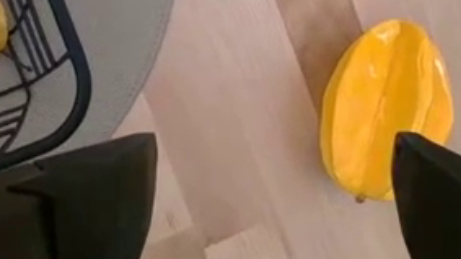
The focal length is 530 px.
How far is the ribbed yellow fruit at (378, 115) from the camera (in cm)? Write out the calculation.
Physical size: about 8.7 cm
Edge pixels: (328, 170), (437, 51)
Size in pixels = sqrt((437 - 328)^2 + (170 - 51)^2) = 161 px
Depth = focal length * physical size / size in pixels = 530 * 8.7 / 161 = 28.6 cm
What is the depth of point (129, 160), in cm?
9.7
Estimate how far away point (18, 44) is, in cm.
28.5
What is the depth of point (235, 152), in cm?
31.1
